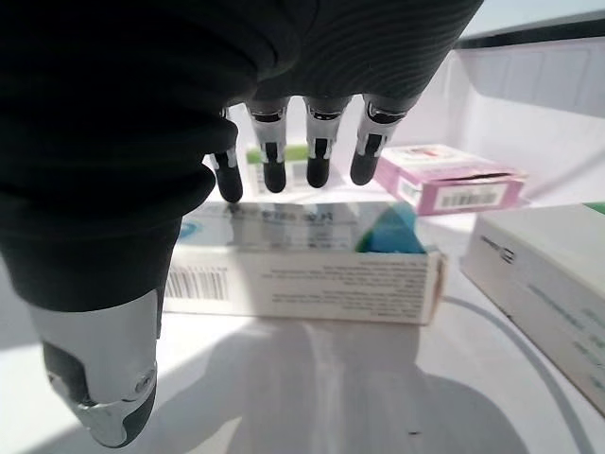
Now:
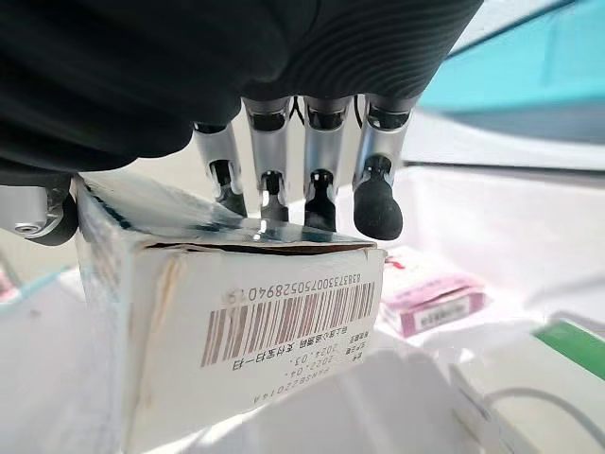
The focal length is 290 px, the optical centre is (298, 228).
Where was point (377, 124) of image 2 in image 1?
on the gripper
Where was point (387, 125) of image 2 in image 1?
on the gripper
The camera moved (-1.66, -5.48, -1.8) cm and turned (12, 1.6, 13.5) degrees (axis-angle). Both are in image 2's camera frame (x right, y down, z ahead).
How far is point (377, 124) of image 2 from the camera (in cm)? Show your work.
Match in image 1: it moves with the camera, so can't triangulate
Estimated depth ≈ 11.2 cm
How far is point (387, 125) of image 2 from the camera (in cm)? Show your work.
Match in image 1: it moves with the camera, so can't triangulate
Estimated depth ≈ 11.2 cm
